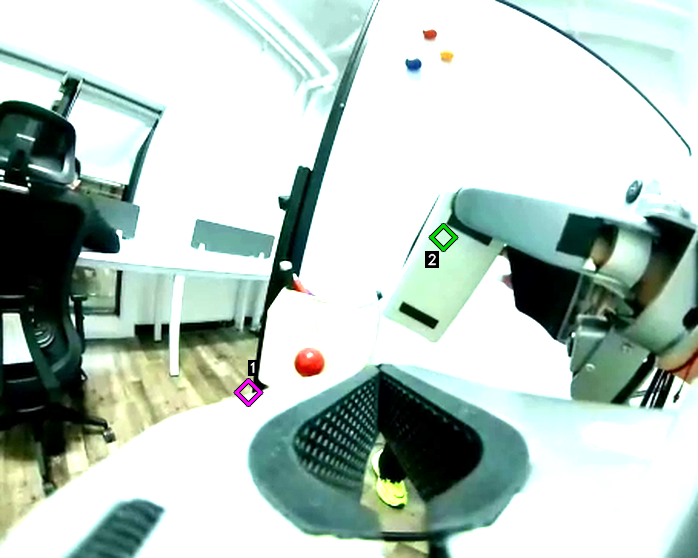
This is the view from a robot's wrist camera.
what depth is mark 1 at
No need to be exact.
1444mm

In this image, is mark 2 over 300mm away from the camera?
no

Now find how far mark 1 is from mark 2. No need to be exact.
1693mm

